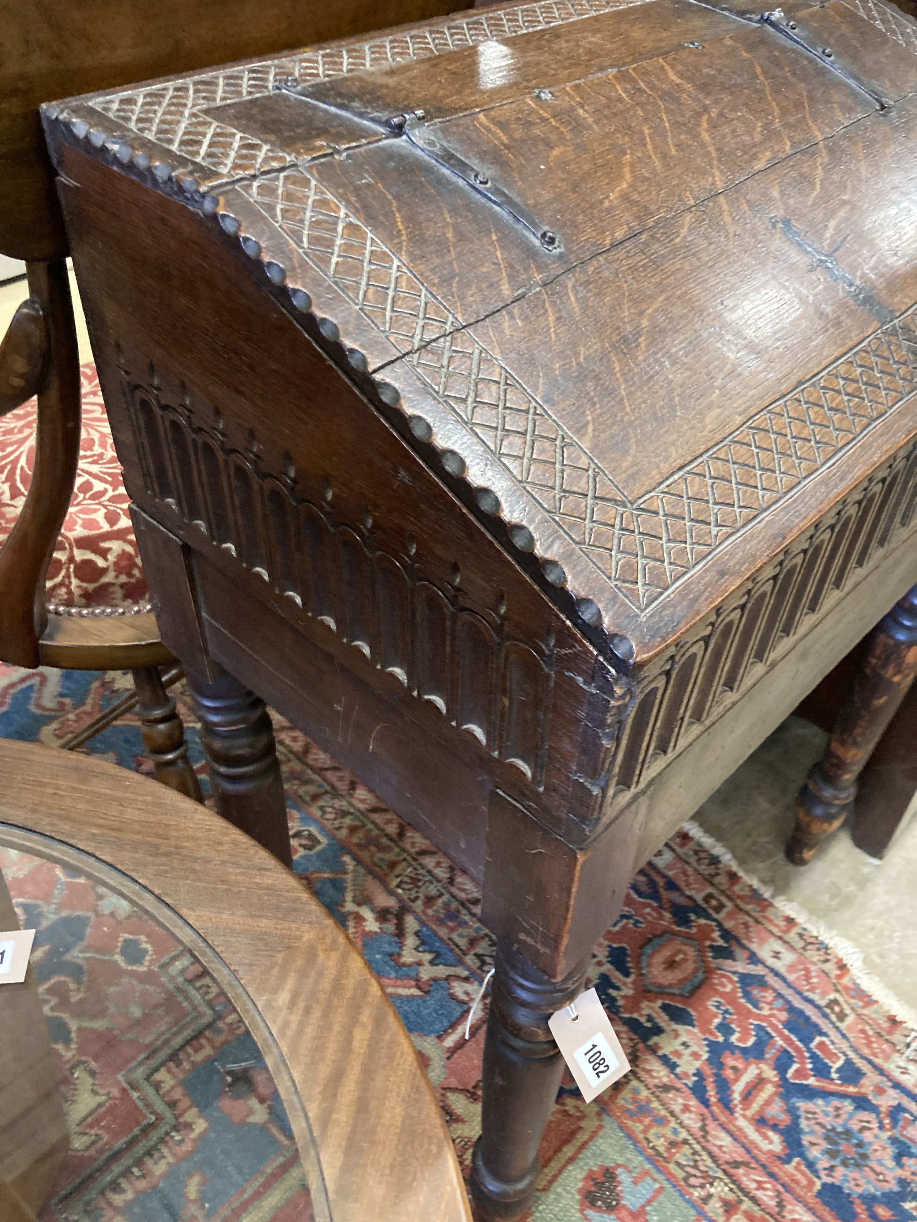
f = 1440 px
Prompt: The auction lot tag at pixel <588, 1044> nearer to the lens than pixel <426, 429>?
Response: no

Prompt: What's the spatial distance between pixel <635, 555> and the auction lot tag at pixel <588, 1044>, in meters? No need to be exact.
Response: about 0.41 meters

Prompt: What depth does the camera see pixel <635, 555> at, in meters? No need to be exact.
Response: about 0.74 meters

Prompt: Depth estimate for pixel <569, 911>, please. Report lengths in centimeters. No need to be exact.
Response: about 86 centimeters

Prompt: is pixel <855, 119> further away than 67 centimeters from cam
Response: yes

